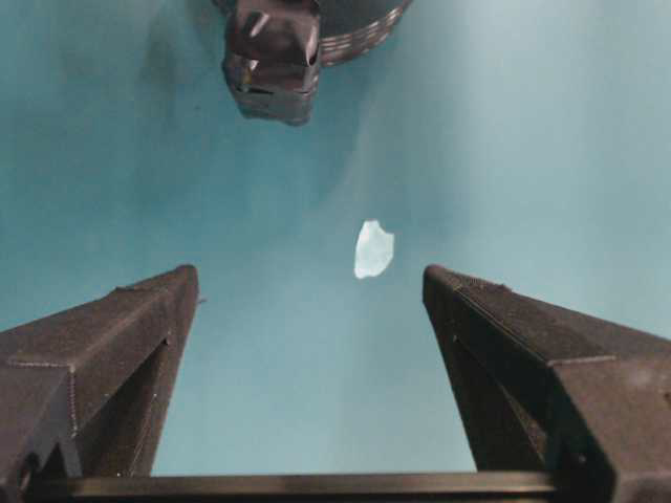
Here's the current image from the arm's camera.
Tell me the distance from the camera to the point at (389, 204). Measure in mm. Looks like 213 mm.
How far is the point at (314, 29) to the pale scrap at (374, 250)? Measure in mm. Around 87 mm.
From the camera, how far is the point at (275, 222)? Measure in mm. I'd say 212 mm.
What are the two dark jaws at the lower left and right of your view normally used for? They are normally used for gripping and holding objects.
Distance of the pale scrap at (374, 250) from the lens? Measure in mm. The pale scrap at (374, 250) sits about 212 mm away.
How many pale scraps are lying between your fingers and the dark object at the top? Just one.
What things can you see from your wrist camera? I can see a small pale scrap on a blue-green surface, a dark brown shiny object at the top, and my two gripper fingers.
